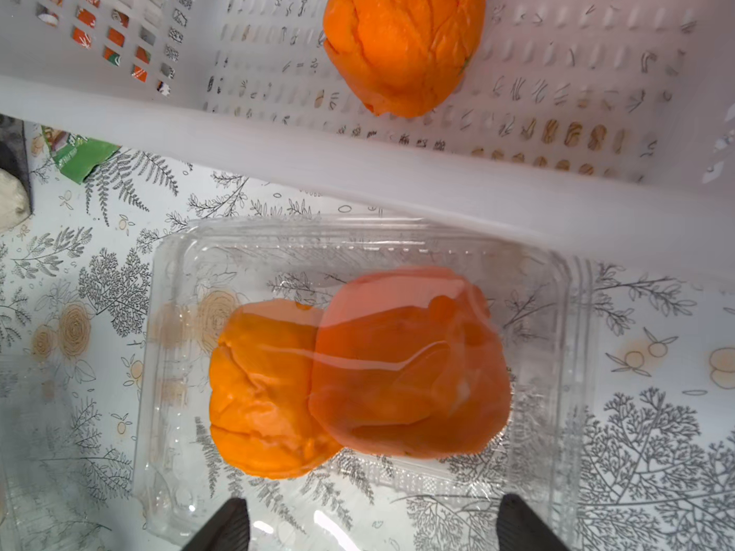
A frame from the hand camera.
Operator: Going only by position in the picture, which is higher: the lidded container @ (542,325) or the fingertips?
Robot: the lidded container @ (542,325)
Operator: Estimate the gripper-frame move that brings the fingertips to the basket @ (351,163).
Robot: 0.5 cm left, 8.1 cm up, 2.7 cm forward
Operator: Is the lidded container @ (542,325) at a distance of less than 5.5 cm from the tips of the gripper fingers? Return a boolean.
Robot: false
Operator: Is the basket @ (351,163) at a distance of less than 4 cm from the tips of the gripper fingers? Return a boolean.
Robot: false
